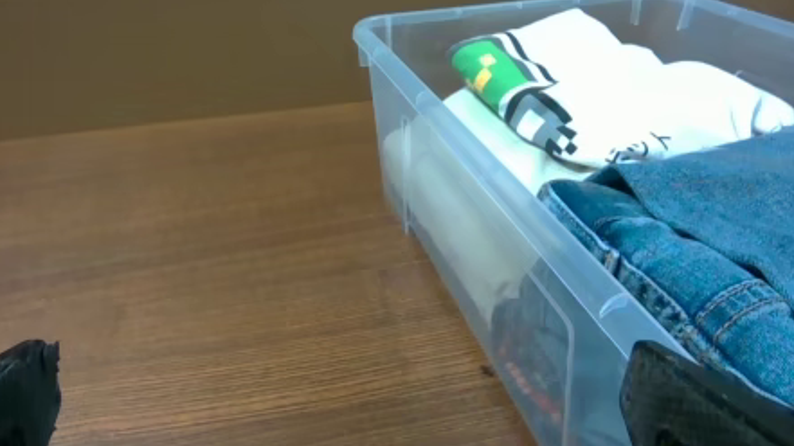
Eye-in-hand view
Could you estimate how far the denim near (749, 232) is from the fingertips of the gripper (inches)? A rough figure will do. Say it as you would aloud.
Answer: Eight inches
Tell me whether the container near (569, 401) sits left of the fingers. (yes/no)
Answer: No
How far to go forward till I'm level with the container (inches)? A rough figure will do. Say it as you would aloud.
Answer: Three inches
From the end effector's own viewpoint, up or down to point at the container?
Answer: Down
